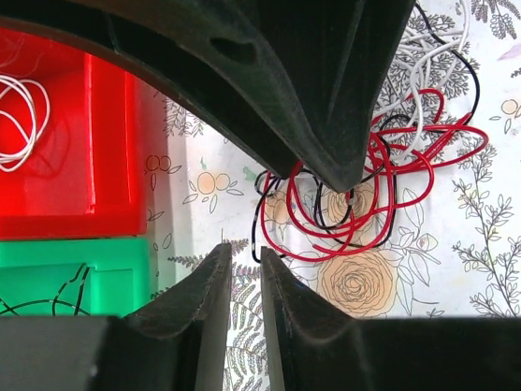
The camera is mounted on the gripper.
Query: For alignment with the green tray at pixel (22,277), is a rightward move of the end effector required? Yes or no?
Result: No.
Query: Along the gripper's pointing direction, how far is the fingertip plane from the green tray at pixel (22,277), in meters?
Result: Roughly 0.033 meters.
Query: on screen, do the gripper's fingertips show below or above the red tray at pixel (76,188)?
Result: Below.
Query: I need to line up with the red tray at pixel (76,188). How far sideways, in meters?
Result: 0.108 meters left.
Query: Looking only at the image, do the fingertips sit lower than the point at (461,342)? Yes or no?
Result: No.
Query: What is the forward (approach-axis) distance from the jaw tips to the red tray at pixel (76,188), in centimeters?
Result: Roughly 7.5 centimeters.
